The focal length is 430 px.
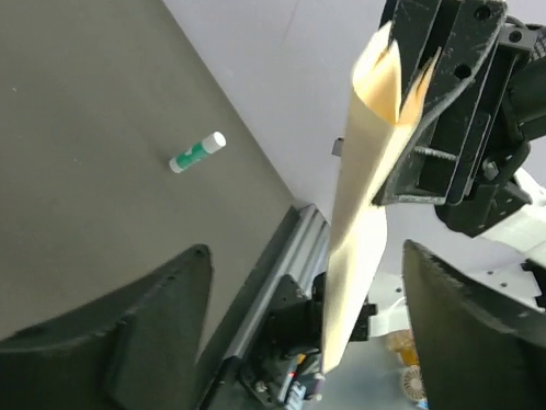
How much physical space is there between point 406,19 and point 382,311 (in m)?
0.36

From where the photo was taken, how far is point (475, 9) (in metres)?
0.19

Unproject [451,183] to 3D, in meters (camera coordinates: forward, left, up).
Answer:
(0.210, -0.090, 0.011)

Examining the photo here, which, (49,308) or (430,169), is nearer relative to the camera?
(430,169)

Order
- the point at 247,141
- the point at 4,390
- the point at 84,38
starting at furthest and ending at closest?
1. the point at 247,141
2. the point at 84,38
3. the point at 4,390

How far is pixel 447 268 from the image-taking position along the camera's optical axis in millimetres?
114

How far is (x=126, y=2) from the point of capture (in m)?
0.62

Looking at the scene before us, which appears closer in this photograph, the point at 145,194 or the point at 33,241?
the point at 33,241

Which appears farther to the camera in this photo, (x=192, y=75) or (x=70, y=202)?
(x=192, y=75)

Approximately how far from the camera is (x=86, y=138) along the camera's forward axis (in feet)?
1.54

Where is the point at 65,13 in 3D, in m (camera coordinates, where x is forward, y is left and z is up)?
(0.520, 0.247, 0.228)

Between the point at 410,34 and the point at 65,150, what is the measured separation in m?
0.37

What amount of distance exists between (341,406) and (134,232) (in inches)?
16.21

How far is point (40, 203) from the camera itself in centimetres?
40.0

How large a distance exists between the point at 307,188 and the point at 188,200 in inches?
12.45

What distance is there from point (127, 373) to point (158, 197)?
45.4 cm

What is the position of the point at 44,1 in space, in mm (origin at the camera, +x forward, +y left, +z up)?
(501, 261, 233)

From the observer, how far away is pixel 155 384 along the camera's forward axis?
0.10 m

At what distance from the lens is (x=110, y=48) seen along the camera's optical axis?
1.832ft

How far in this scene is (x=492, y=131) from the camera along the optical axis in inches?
11.71

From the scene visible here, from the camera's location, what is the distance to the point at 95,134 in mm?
484

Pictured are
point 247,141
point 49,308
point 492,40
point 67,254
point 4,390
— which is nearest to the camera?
point 4,390

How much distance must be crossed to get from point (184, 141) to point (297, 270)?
27.1cm
